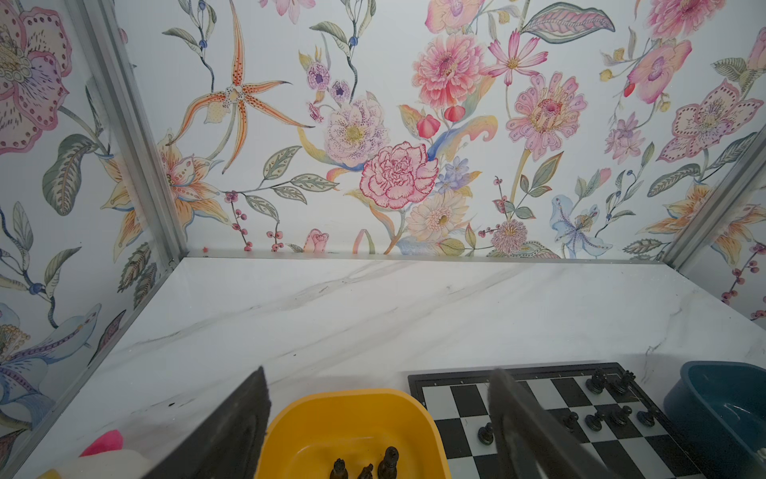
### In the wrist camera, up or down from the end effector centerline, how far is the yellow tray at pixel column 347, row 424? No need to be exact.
Down 22 centimeters.

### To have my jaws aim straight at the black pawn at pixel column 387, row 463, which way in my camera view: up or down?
Down.

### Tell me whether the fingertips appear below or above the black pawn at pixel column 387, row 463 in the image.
The fingertips appear above the black pawn at pixel column 387, row 463 in the image.

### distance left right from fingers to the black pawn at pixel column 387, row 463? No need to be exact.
Right 1 centimeter.

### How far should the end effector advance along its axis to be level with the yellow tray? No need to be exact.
Roughly 11 centimeters.

